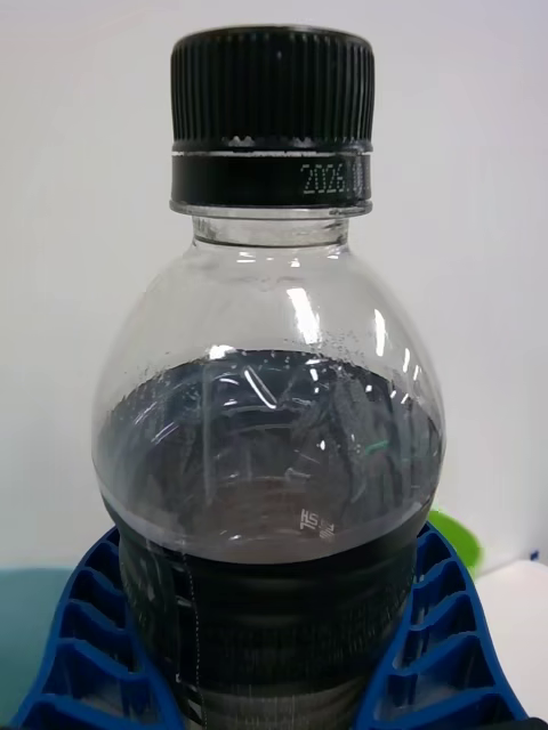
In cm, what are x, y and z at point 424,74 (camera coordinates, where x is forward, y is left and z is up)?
(44.7, -15.3, 29.5)

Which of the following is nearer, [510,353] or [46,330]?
[46,330]

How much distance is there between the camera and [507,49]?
47.9 cm

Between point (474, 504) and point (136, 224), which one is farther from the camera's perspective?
point (474, 504)

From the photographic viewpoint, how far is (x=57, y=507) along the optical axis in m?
0.376

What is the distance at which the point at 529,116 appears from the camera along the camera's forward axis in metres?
0.521

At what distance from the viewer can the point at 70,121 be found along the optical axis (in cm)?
33.1

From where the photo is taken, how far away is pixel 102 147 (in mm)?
345

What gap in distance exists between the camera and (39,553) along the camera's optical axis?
373 millimetres

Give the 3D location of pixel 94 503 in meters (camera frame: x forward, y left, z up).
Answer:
(0.391, 0.156, -0.120)

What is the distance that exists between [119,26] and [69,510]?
38.4 cm

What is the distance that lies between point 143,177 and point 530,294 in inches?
21.57

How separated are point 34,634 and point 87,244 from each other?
0.302m

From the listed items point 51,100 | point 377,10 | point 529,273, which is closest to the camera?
point 51,100

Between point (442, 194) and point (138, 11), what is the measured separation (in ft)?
1.146

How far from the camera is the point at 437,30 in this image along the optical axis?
1.435ft

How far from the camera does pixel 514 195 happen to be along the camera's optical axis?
0.559 meters

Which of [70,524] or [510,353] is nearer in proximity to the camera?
[70,524]

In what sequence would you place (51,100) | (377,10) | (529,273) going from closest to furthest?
(51,100) < (377,10) < (529,273)

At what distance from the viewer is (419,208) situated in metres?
0.502

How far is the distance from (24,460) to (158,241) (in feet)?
0.694

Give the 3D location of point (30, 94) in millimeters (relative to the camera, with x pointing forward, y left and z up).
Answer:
(315, 172, 194)

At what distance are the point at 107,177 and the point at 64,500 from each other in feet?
0.882
